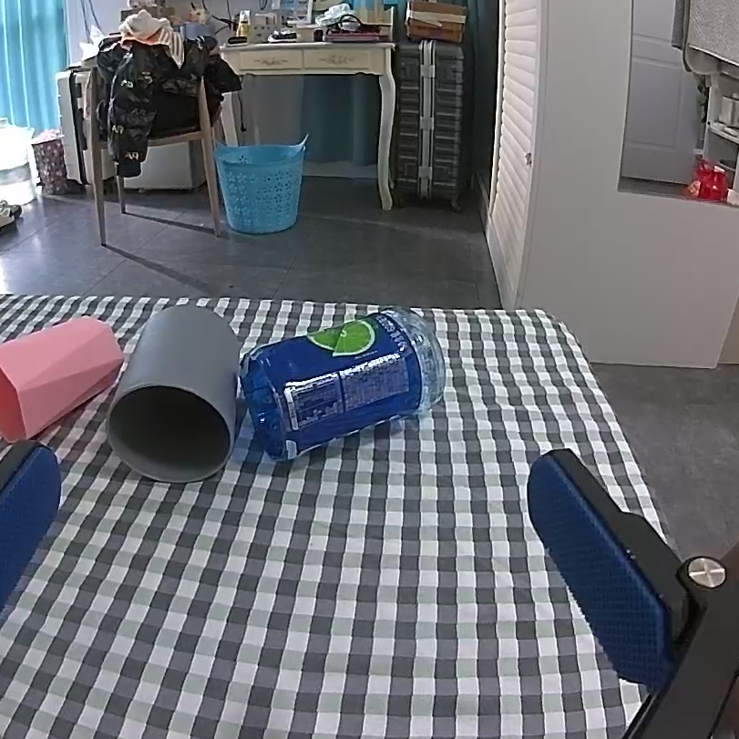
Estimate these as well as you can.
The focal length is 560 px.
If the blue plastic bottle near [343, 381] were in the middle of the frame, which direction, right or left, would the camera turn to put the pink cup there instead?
left
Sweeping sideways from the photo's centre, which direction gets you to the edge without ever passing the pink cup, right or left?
right
